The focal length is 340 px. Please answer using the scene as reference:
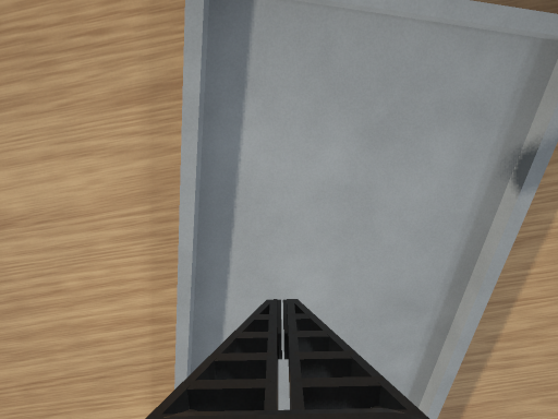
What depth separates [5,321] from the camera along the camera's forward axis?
0.201 metres

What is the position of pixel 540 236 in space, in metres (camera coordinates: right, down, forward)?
(0.135, 0.014, 0.178)

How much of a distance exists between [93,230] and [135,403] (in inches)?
4.89

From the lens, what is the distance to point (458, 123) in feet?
0.505

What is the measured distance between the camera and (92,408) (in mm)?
227

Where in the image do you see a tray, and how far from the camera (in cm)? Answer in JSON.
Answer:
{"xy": [359, 171], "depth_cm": 16.3}

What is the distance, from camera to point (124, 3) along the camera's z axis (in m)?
0.140

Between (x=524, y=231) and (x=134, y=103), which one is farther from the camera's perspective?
(x=524, y=231)

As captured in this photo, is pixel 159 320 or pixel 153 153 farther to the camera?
pixel 159 320

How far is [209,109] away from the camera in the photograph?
0.153 metres

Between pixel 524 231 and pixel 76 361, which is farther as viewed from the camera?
pixel 76 361

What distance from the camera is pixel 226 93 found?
150 millimetres

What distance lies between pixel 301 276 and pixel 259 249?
1.07 inches

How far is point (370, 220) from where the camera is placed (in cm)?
17.2

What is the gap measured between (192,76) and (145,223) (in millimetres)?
79

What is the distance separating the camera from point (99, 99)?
154mm

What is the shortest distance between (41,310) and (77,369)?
4.6 centimetres

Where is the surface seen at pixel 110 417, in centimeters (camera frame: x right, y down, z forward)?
(-11.2, 13.8, 23.0)
